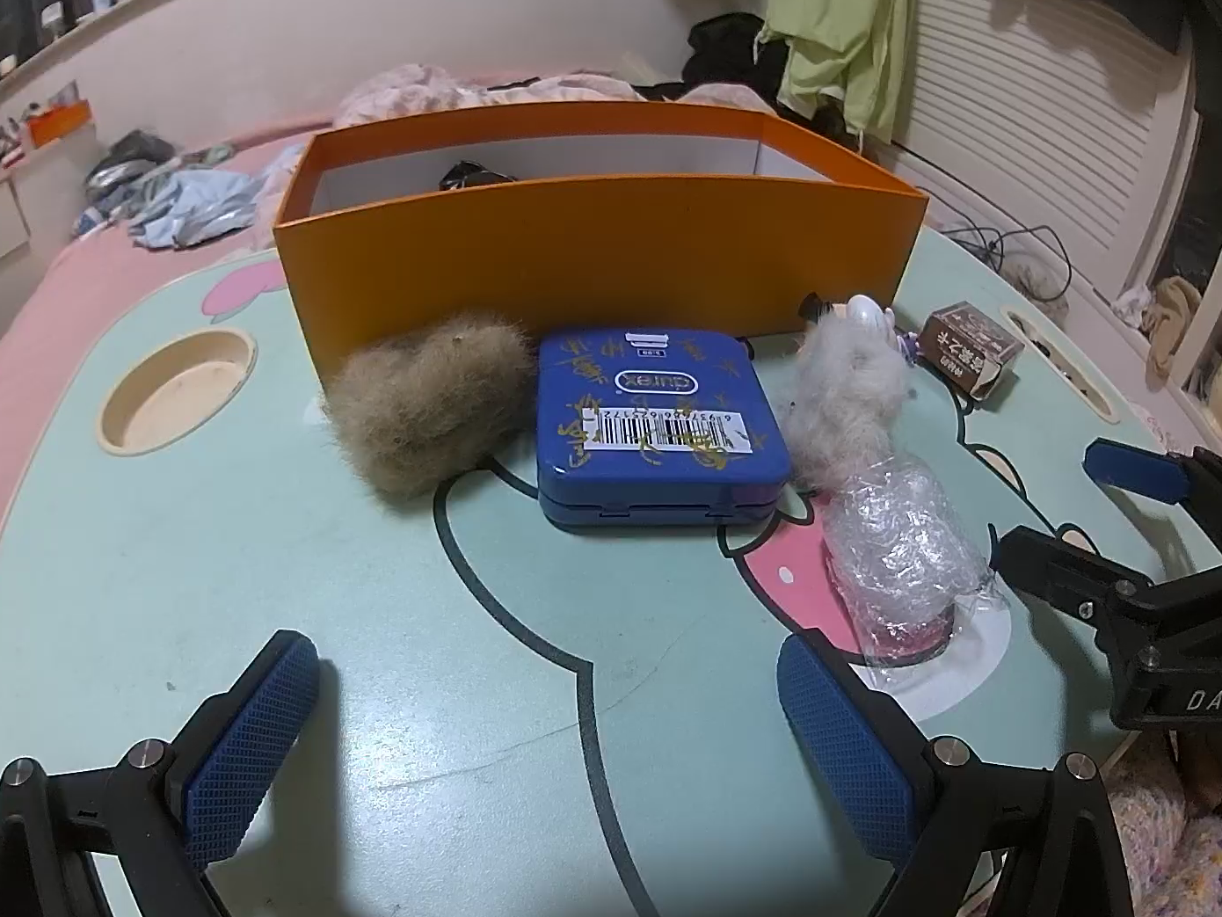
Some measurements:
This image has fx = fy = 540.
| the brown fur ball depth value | 126 millimeters. |
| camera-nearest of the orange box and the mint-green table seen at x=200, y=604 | The mint-green table. |
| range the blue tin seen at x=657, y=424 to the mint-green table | 126 millimeters. |
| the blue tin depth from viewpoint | 129 millimeters. |
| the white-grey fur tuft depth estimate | 119 millimeters. |
